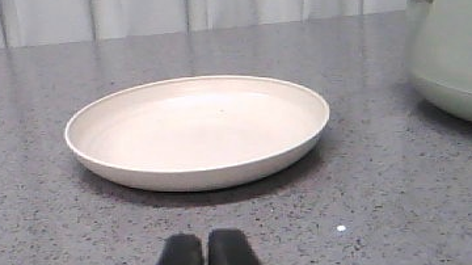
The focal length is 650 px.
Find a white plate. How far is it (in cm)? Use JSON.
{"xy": [226, 130], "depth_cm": 51.6}
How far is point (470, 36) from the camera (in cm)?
44.4
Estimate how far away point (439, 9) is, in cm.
46.4
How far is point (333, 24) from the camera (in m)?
0.87
